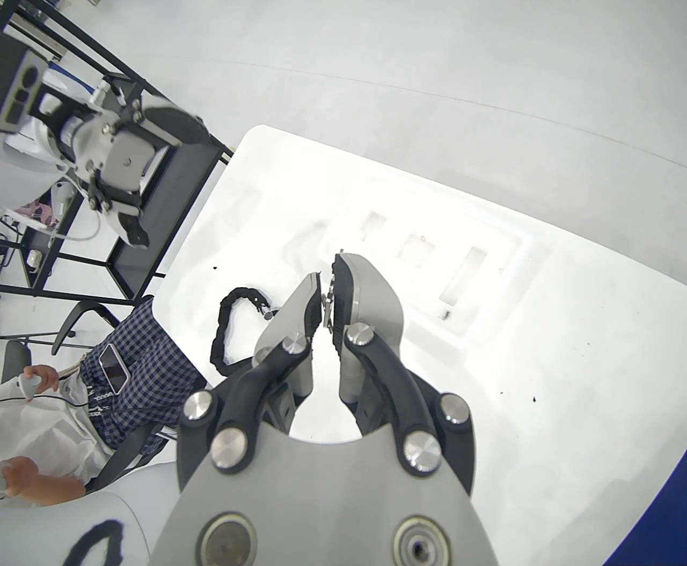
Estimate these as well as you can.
The surface at (x=124, y=164) sits 24.8 cm from the camera.
The surface at (x=367, y=274) sits 10.8 cm from the camera.
The surface at (x=388, y=244) sits 44.4 cm from the camera.
The surface at (x=128, y=524) sits 32.4 cm from the camera.
The surface at (x=581, y=272) sits 35.2 cm from the camera.
The surface at (x=176, y=13) sits 262.3 cm from the camera.
